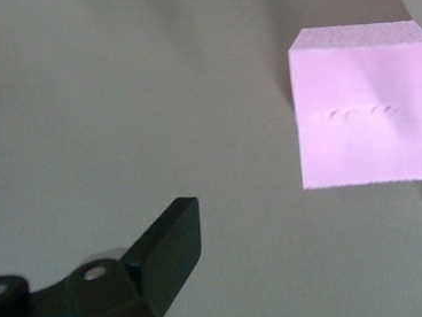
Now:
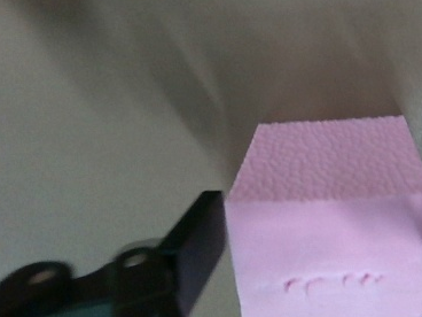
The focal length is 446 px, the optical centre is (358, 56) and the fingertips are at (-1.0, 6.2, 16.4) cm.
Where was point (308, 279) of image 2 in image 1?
[347, 110]
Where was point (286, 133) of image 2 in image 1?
[324, 30]
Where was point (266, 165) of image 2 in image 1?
[313, 39]
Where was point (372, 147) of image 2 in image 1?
[389, 30]
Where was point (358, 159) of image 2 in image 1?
[379, 34]
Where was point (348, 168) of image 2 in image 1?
[372, 37]
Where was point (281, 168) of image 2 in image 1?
[324, 39]
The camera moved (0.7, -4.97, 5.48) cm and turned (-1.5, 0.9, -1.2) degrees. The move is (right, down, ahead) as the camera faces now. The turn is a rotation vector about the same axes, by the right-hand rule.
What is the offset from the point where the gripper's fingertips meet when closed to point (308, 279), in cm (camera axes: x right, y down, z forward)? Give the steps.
In image 1: (347, 110)
Lens distortion: small
Corrected for the turn = (347, 110) rotated by (1.5, -0.9, 1.2) degrees = (339, 98)
Disparity in y = 98 - 279 = -181 px
Pixels from centre = 98 - 56 = 42 px
Depth = (focal length * move down - pixels from centre * move ahead) / disparity = (446 * (-4.97) - 42 * 5.48) / (-181) = (-2216.62 - 230.16) / (-181) = -2446.78 / (-181) = 13.5 cm
Right of the camera = (x - centre x) * depth / focal length = (308 - 358) * 13.5 / 446 = -1.5 cm
Down from the camera = (y - centre y) * depth / focal length = (279 - 56) * 13.5 / 446 = 6.8 cm
Offset = (right, down, depth) - fingertips = (-1.5, 6.8, 13.5) - (-1.0, 6.2, 16.4) = (-0.5, 0.6, -2.9) cm
Between the fingers? maybe
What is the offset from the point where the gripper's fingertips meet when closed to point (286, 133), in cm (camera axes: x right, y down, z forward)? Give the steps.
In image 1: (324, 30)
Lens distortion: small
Corrected for the turn = (324, 30) rotated by (1.5, -0.9, 1.2) degrees = (318, 17)
Disparity in y = 17 - 133 = -116 px
Pixels from centre = 17 - 56 = -39 px
Depth = (focal length * move down - pixels from centre * move ahead) / disparity = (446 * (-4.97) - (-39) * 5.48) / (-116) = (-2216.62 - (-213.72)) / (-116) = -2002.9 / (-116) = 17.3 cm
Right of the camera = (x - centre x) * depth / focal length = (286 - 358) * 17.3 / 446 = -2.8 cm
Down from the camera = (y - centre y) * depth / focal length = (133 - 56) * 17.3 / 446 = 3.0 cm
Offset = (right, down, depth) - fingertips = (-2.8, 3.0, 17.3) - (-1.0, 6.2, 16.4) = (-1.8, -3.2, 0.9) cm
Between the fingers? no
